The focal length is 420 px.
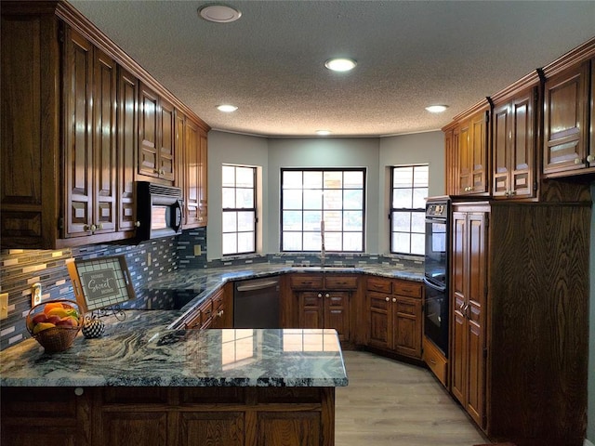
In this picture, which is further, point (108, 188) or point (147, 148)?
point (147, 148)

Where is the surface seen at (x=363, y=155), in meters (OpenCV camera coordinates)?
(0.78, -0.81, 5.03)

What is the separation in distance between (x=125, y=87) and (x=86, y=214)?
0.85 meters

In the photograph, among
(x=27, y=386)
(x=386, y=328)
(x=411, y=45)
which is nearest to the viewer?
(x=27, y=386)

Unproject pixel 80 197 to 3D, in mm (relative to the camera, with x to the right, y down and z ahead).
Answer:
(-983, -116, 1901)

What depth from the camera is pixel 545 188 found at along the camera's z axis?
8.79ft

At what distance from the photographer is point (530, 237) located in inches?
107

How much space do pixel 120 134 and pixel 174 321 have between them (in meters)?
1.11

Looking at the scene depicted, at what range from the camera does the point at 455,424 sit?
9.87ft

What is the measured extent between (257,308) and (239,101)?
2088 mm

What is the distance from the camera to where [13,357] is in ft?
6.07

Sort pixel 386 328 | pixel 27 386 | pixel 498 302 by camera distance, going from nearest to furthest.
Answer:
1. pixel 27 386
2. pixel 498 302
3. pixel 386 328

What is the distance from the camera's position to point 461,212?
10.3 ft

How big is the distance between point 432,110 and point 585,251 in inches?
62.6

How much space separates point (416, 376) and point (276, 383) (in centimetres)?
264

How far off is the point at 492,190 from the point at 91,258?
114 inches

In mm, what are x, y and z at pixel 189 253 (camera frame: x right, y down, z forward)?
(-1168, 326, 4527)

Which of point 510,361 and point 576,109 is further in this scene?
point 510,361

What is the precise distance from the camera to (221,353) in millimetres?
1943

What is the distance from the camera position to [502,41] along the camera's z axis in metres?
2.09

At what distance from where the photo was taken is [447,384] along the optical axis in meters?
3.38

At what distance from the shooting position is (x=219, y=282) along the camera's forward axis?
12.6ft

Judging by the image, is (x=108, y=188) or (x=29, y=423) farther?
(x=108, y=188)
